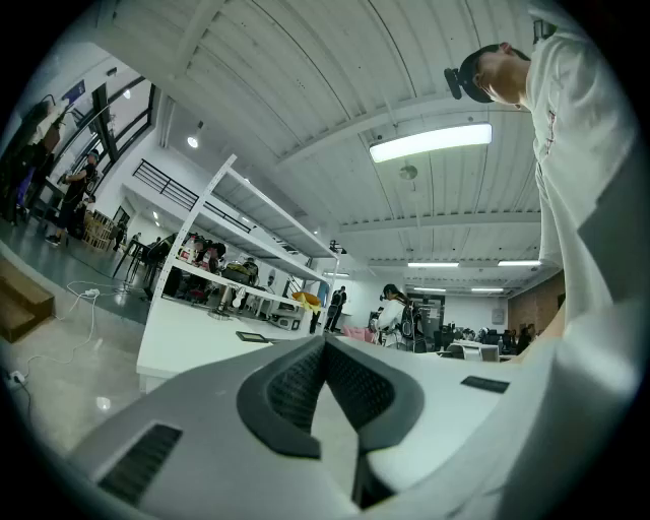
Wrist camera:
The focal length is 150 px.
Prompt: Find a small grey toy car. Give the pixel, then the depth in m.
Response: I can't tell, because I don't see any small grey toy car.

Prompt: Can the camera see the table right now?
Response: yes

